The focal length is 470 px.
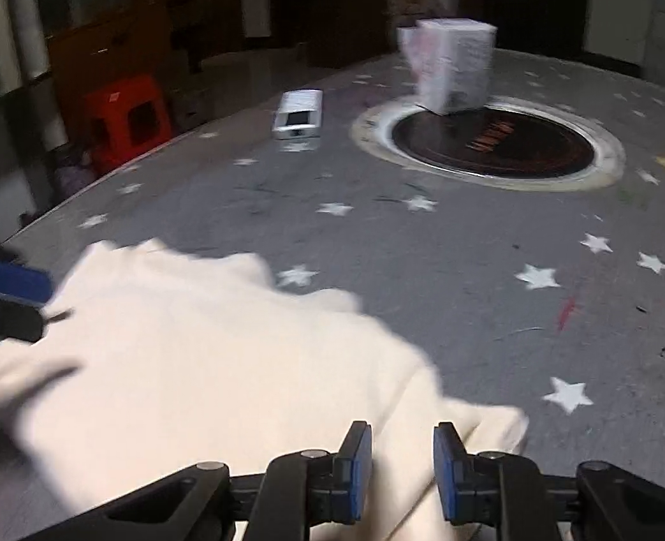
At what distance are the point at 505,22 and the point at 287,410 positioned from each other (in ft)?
16.291

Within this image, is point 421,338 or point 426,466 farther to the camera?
point 421,338

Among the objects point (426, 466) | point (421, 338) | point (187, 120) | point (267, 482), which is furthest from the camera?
point (187, 120)

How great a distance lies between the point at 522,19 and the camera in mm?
3997

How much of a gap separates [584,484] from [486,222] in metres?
0.295

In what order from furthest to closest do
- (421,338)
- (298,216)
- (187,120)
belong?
(187,120)
(298,216)
(421,338)

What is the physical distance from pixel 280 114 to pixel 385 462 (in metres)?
0.489

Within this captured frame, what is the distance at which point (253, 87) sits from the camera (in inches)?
134.58

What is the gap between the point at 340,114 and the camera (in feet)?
1.923

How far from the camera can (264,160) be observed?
1.568 feet

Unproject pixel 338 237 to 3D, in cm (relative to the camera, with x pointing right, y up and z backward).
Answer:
(0.4, 2.4, -34.5)

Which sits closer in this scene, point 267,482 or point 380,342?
point 267,482

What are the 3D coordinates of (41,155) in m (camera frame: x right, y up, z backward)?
(-1.200, 0.487, -1.634)

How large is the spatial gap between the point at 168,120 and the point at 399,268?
207.3cm

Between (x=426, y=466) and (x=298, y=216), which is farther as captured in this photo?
(x=298, y=216)

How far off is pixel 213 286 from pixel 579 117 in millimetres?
547

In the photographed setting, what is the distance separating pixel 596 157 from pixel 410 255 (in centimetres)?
29.6

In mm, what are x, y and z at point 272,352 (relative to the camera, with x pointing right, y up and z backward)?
(-29, -38, -223)

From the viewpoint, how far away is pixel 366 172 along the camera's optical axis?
43.3 cm

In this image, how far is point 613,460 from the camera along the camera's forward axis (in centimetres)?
17.8

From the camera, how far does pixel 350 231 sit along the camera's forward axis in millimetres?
350

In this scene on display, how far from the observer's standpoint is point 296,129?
517mm

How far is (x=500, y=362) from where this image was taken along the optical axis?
0.235 meters
